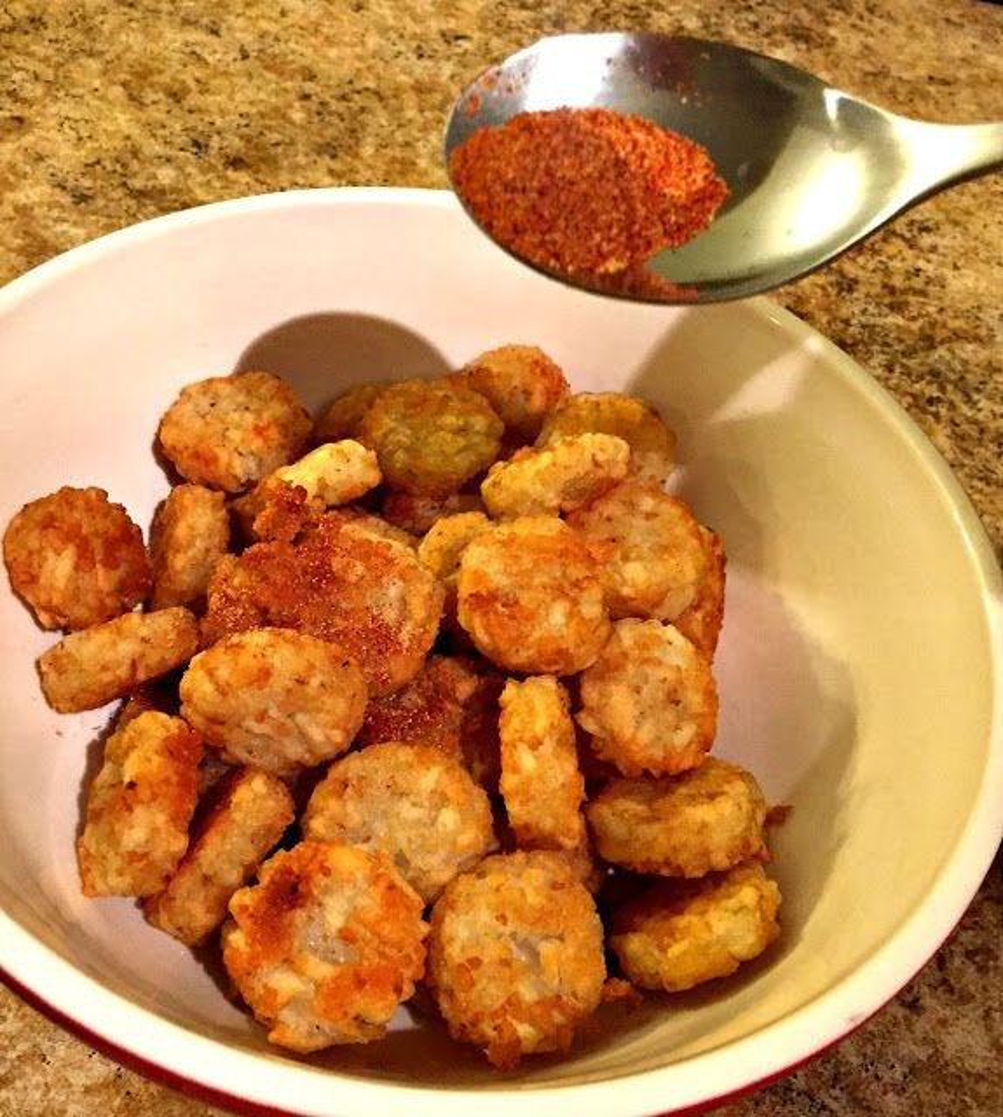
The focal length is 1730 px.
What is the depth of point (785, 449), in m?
0.256
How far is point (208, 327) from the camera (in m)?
0.263
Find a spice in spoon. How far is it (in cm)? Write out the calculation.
Pixel: (586, 189)
Edges: (454, 178), (723, 199)
Apparent span = sqrt((723 - 454)^2 + (199 - 178)^2) = 270 px
Physical span: about 3.7 cm
Depth = focal length * physical span / apparent span = 1730 * 3.7 / 270 = 23.7 cm
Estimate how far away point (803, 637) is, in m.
0.253
